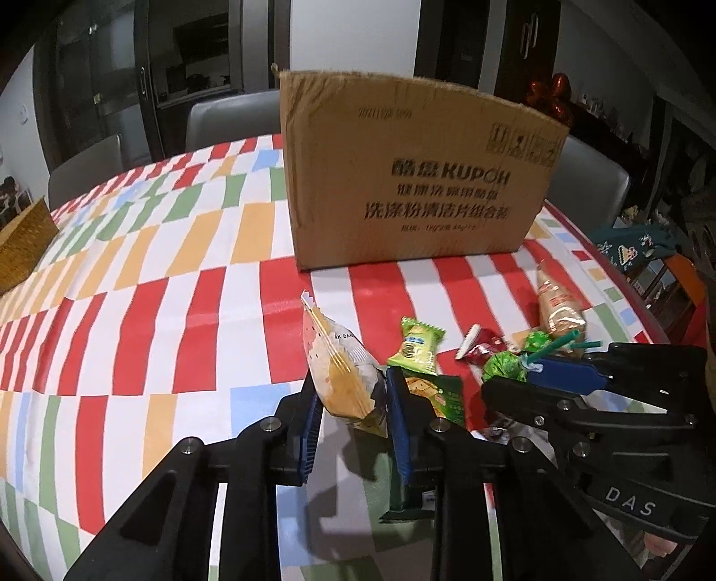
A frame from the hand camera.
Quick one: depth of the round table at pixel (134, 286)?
20.2 cm or so.
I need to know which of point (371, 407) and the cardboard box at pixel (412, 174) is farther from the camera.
It would be the cardboard box at pixel (412, 174).
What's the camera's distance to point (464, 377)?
Looks like 16.5 cm.
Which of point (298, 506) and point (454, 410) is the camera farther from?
Point (454, 410) is farther.
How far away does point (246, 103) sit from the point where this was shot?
51.8 cm from the camera.
